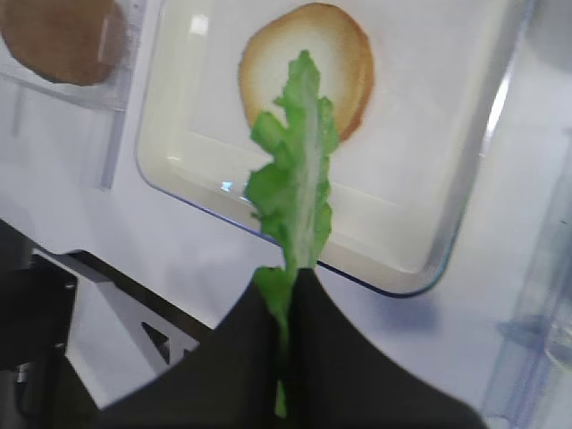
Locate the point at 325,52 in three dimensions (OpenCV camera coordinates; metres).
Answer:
(0.023, -0.093, 0.273)

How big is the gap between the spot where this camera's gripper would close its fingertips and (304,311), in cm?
3.0

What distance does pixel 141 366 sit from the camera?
1.375ft

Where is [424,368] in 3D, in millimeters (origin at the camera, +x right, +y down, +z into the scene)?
(82, 101, 264)

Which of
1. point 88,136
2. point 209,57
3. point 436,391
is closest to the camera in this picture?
point 436,391

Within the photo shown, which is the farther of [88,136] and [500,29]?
[88,136]

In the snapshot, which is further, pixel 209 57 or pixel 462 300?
pixel 209 57

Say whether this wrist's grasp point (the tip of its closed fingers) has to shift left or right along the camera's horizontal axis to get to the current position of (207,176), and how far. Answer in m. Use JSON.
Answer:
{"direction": "left", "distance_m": 0.064}

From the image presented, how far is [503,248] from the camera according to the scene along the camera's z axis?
0.242 meters

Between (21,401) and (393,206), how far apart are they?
1.624ft

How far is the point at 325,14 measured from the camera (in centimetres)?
27.3

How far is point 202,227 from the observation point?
1.158 ft

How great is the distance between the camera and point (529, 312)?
0.235 meters

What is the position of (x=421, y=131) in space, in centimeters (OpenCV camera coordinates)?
(7.9, -4.1, 26.1)

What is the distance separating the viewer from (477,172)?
0.248 m

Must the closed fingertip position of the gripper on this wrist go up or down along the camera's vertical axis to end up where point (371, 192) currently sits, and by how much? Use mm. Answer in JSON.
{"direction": "up", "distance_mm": 31}

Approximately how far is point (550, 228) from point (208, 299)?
9.61 inches

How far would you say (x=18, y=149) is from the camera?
1.609ft

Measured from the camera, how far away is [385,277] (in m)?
0.264

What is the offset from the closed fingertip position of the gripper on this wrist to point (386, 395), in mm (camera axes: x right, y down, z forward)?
(14, 2, -62)

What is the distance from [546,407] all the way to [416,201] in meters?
0.127

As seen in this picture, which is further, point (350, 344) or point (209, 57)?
point (209, 57)

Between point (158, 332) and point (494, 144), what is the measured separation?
0.318 meters

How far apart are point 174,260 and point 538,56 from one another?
296mm

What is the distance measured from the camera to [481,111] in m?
0.245

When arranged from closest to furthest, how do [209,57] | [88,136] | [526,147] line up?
[526,147] → [209,57] → [88,136]

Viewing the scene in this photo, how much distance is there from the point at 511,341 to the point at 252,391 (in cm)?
22.3
